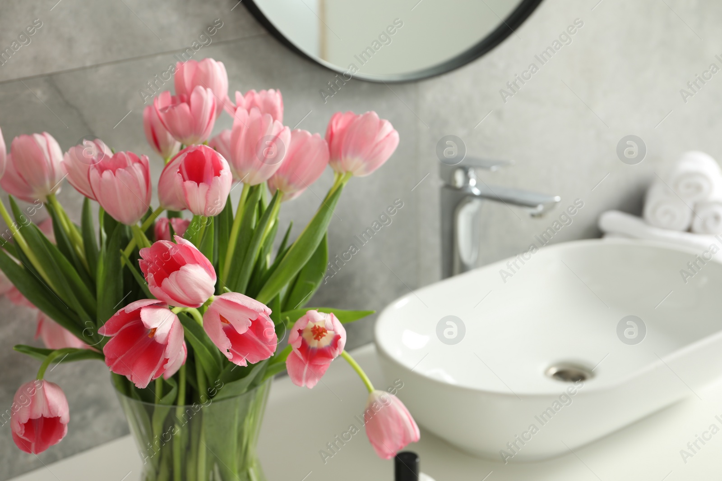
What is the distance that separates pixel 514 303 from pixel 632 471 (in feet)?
1.11

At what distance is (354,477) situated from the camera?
0.71m

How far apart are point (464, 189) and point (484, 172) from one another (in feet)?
0.65

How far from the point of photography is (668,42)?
130 cm

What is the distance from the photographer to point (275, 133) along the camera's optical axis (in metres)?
0.48

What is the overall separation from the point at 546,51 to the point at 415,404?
0.72 meters

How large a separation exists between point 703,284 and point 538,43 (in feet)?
1.60

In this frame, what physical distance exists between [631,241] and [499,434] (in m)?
0.56

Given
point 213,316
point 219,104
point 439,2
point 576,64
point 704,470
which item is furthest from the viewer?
point 576,64

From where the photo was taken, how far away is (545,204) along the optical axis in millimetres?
839

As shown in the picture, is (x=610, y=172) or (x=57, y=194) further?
(x=610, y=172)

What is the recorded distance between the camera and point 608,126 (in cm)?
126

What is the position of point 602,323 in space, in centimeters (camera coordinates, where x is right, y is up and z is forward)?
(39, -13, 100)

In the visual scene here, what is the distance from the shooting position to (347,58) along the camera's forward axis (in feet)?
2.83

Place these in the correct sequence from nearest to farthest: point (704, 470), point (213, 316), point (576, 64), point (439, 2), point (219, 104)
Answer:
1. point (213, 316)
2. point (219, 104)
3. point (704, 470)
4. point (439, 2)
5. point (576, 64)

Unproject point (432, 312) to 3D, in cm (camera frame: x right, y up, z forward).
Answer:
(10, -10, 89)

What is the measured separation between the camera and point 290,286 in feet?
2.00

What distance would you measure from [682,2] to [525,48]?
1.51 ft

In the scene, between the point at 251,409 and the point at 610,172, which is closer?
the point at 251,409

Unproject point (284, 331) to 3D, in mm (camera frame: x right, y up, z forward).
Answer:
(-65, -77, 532)

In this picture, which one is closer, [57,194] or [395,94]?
[57,194]

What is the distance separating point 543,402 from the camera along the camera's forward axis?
24.5 inches

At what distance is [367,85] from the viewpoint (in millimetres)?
906
